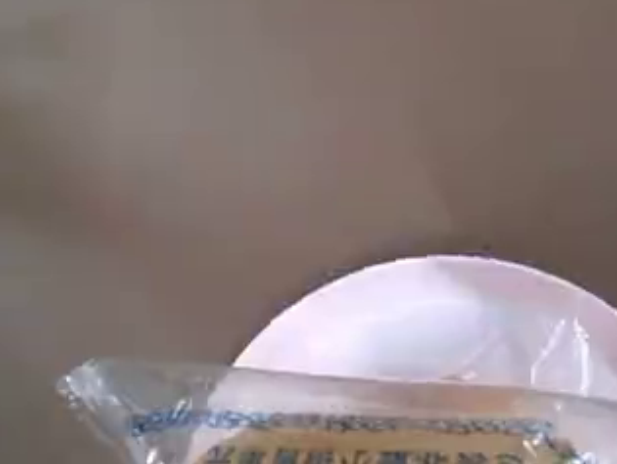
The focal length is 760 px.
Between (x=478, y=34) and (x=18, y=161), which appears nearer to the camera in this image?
(x=478, y=34)

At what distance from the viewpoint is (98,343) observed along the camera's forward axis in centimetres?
30.5

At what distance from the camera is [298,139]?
296mm

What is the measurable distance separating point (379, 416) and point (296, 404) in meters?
0.024

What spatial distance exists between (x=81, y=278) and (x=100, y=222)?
24 millimetres

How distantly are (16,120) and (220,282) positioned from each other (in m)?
0.121

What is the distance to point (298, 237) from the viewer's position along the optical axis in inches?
11.29

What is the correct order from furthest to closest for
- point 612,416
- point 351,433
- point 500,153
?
point 500,153 → point 612,416 → point 351,433

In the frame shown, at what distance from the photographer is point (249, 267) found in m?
0.291

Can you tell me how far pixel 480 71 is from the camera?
10.90 inches

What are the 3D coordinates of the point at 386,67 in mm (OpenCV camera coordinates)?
(30, -61, 290)

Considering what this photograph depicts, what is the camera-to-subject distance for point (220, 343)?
288 mm

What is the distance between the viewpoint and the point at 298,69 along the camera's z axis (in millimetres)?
303

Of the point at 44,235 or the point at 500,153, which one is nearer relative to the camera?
the point at 500,153

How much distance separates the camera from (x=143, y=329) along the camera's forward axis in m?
0.300

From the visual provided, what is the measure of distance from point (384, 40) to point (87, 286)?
0.497 feet

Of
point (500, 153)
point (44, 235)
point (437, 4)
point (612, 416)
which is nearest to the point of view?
point (612, 416)

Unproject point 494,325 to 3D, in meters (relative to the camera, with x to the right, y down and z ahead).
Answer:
(0.061, 0.031, 0.243)

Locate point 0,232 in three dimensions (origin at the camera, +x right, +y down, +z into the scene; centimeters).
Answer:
(-12.6, 0.1, 33.2)

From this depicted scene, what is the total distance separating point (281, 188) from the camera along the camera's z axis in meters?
0.294

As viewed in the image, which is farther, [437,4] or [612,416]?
[437,4]

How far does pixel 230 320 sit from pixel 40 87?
0.447 ft

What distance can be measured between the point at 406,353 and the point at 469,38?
0.119 meters
